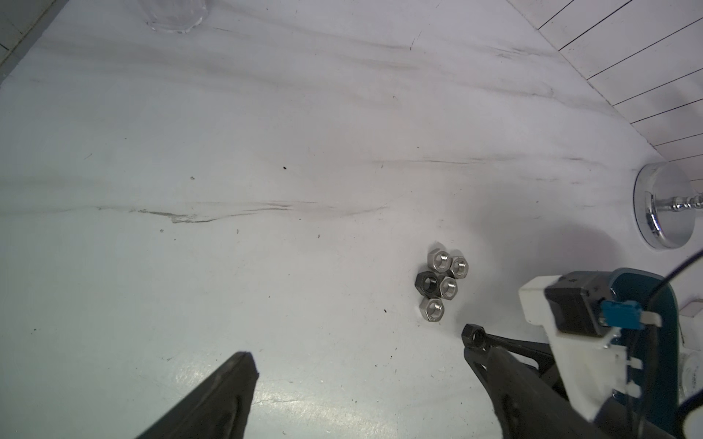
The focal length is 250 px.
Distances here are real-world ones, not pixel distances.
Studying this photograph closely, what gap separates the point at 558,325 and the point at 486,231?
0.15 meters

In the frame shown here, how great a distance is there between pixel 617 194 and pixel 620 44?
0.21 meters

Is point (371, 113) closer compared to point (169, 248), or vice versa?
point (169, 248)

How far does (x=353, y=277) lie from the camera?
252mm

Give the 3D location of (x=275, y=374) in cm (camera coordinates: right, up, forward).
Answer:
(-7.7, -13.0, 22.1)

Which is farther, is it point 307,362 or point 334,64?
point 334,64

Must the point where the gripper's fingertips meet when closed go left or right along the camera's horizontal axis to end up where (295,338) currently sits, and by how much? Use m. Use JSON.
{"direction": "left", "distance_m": 0.061}

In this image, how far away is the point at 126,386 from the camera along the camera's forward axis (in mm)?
186

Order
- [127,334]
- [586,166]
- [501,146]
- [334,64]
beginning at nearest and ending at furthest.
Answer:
[127,334] < [334,64] < [501,146] < [586,166]

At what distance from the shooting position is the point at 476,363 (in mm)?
245

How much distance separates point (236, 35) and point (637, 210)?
639mm

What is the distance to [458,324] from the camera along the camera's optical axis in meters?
0.29

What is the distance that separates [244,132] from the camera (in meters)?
0.23

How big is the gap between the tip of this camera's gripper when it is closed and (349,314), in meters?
0.16

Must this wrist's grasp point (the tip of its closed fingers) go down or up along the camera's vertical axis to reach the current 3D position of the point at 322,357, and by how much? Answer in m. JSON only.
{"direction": "down", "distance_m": 0.073}

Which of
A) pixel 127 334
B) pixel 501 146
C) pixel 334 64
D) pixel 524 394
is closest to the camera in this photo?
pixel 524 394

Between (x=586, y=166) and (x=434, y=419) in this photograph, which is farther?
(x=586, y=166)

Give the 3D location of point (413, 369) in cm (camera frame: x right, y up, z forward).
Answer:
(5.7, -15.2, 26.8)

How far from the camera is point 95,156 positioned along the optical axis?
188 mm

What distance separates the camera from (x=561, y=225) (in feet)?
1.19

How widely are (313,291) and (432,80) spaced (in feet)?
0.88

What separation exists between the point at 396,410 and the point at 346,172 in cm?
23.9

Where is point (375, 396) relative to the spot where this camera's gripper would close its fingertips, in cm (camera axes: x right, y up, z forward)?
(1.4, -11.8, 15.6)

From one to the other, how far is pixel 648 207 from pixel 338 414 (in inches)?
22.57

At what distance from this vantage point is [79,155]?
0.607 ft

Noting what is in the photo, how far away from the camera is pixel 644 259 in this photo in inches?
16.76

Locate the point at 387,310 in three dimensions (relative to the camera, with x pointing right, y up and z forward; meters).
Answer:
(0.028, -0.089, 0.262)
